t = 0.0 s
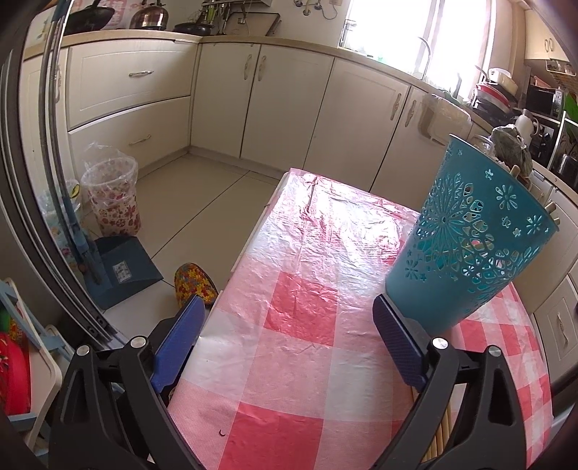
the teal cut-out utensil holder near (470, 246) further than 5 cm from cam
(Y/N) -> Y
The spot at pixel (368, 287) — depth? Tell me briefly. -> Approximately 20.5 cm.
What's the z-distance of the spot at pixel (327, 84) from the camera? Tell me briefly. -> Looks like 86.5 cm.
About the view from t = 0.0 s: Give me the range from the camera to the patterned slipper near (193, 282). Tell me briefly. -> 55.3 cm, roughly.
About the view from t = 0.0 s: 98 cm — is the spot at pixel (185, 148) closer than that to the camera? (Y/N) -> N
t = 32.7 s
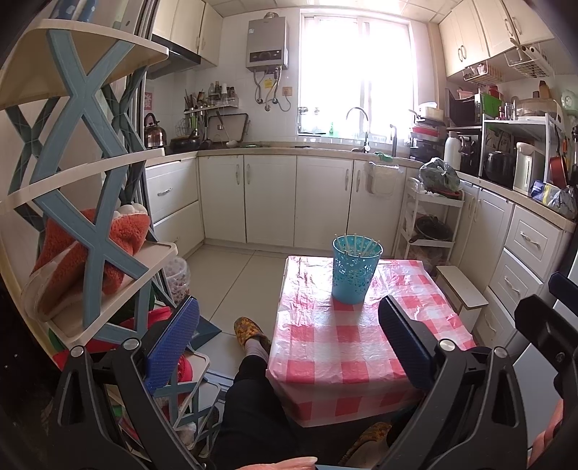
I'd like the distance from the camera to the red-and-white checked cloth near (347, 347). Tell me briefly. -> It's about 44.7 cm away.
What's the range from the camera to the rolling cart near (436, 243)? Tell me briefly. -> It's roughly 120.3 cm from the lens.
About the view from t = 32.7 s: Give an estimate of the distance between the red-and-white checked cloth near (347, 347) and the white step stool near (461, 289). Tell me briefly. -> 85.4 cm or so.
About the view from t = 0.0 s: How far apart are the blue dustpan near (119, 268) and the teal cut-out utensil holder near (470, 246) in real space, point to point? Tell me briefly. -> roughly 83.6 cm
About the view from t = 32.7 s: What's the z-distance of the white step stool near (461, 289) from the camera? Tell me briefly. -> 85.5 cm, roughly.
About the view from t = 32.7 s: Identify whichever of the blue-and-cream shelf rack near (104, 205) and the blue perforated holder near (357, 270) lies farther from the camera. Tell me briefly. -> Probably the blue perforated holder.
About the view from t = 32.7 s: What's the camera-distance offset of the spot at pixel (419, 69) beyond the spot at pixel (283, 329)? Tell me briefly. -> I'd say 88.1 cm.
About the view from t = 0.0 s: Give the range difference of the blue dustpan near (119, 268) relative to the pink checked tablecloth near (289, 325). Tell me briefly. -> It's 42.6 cm deeper.
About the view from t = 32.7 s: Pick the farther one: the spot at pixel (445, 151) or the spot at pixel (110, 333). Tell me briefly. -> The spot at pixel (445, 151), it's more distant.
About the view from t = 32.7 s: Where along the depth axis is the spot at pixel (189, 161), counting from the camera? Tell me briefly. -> Close to 143.3 cm.
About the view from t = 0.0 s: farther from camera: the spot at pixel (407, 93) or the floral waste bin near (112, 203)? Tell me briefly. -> The spot at pixel (407, 93), I'd say.
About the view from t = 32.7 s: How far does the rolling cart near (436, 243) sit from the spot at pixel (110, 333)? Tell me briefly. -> Best guess: 156.0 cm.
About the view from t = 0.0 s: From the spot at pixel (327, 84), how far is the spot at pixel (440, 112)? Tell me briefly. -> ~53.1 cm
